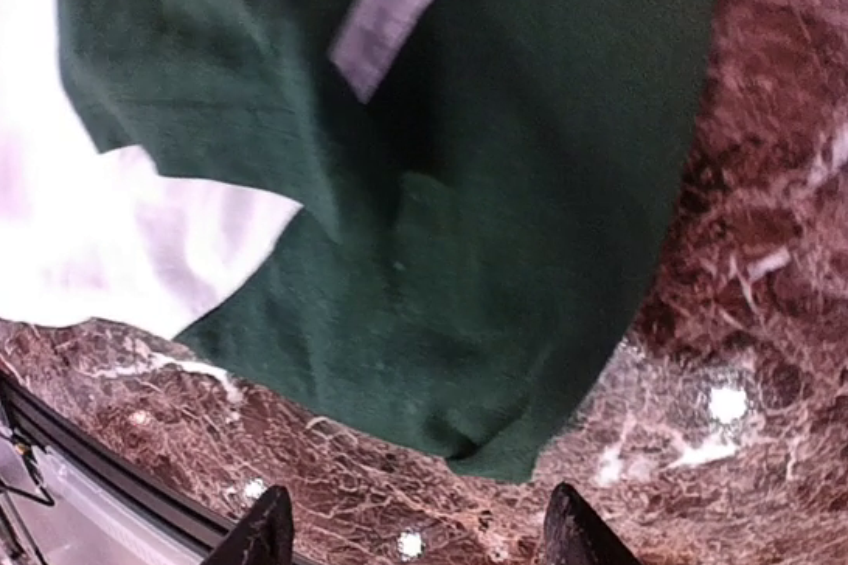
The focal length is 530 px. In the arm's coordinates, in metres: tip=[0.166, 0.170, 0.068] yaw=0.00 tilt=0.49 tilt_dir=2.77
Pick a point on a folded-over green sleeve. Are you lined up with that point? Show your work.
Folded-over green sleeve: at (479, 179)
Spot straight below the gripper: (496, 404)
Offset right in the picture ~ -0.008 m
Offset up in the picture ~ 0.056 m
Picture right, in the arm's axes = (cos(yaw), sin(yaw)) = (cos(0.00), sin(0.00)) = (1.000, 0.000)
Picture up, in the arm's axes = (-sin(yaw), cos(yaw)) = (0.000, 1.000)
Move = offset right * picture right + offset up * picture up = -0.008 * (1.000, 0.000) + 0.056 * (0.000, 1.000) = (-0.008, 0.056) m
New position = tip + move = (0.166, 0.170) + (-0.008, 0.056) = (0.158, 0.226) m
Distance to move = sqrt((-0.008)**2 + 0.056**2) = 0.057 m
Lined up (within 0.02 m)? 0.057 >= 0.02, so no
